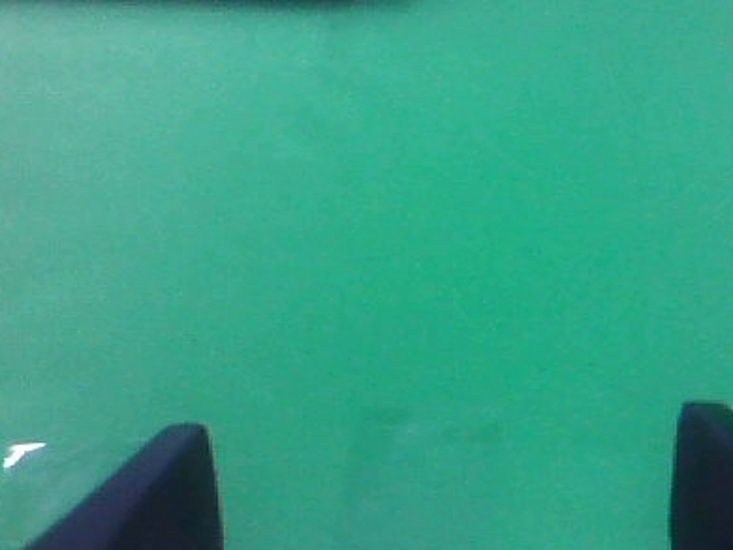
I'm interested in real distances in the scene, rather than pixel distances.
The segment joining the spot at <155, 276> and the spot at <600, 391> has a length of 19.6 centimetres.
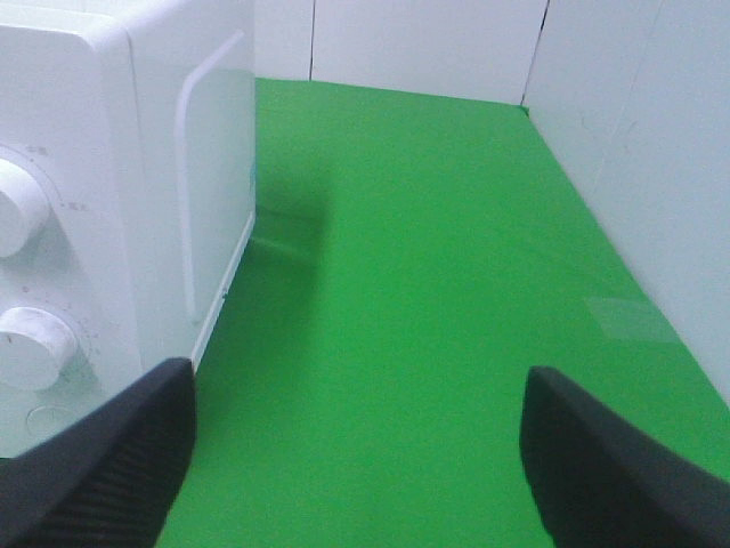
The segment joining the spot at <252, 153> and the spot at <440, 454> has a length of 30.7 centimetres.
